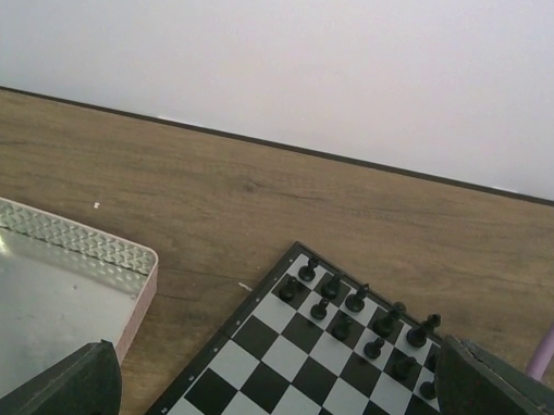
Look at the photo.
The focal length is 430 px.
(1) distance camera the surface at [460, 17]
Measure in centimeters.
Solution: Close to 51.0 centimeters.
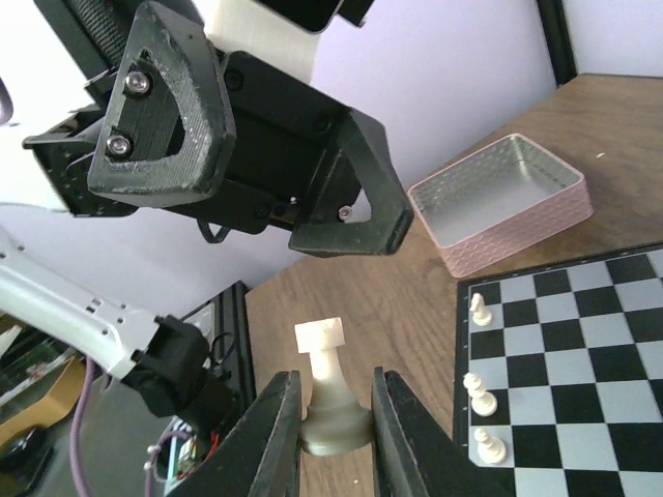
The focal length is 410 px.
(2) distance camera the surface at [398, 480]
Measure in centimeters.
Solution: Close to 6.4 centimeters.
